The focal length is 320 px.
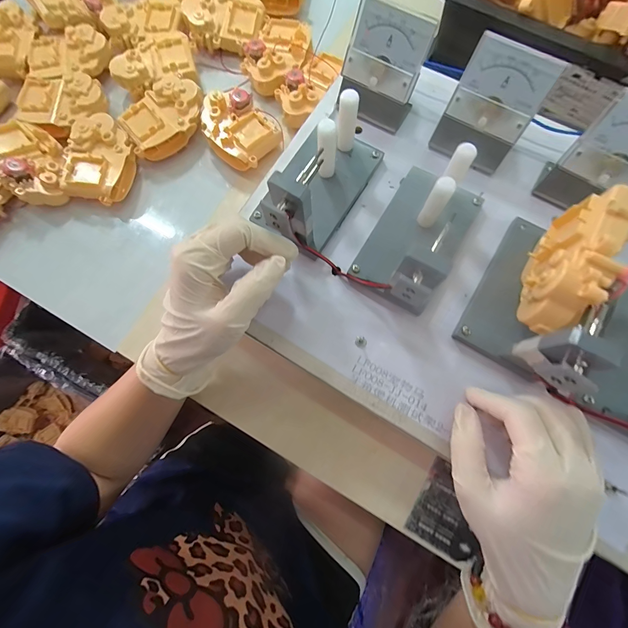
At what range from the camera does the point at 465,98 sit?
25.6 centimetres

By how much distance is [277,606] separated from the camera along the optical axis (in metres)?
0.267

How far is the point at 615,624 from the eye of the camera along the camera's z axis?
25.1cm

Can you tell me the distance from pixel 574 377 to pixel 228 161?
38.4cm

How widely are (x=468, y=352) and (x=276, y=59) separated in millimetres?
393

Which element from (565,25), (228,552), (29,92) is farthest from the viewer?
(29,92)

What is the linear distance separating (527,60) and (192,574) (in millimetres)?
452

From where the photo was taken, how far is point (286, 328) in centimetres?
26.3

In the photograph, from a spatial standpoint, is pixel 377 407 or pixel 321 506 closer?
pixel 377 407

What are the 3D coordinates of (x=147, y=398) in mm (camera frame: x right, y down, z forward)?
(-145, 74, 274)

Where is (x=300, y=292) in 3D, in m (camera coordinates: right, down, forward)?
(-0.012, -0.018, 0.269)

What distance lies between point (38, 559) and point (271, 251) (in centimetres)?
23.2

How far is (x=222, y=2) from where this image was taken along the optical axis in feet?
1.312

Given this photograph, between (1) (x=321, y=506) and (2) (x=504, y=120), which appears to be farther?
(1) (x=321, y=506)

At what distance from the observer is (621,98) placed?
0.220 m

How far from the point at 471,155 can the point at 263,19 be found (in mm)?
357

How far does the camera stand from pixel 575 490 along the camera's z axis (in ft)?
0.580

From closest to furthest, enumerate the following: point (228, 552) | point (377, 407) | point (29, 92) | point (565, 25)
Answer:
point (377, 407) → point (228, 552) → point (565, 25) → point (29, 92)

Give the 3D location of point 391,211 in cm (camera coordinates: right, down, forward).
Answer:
(6.8, -9.0, 27.6)

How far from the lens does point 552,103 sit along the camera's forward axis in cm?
35.3

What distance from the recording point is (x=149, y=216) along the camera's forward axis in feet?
1.304

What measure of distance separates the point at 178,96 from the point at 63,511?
418mm
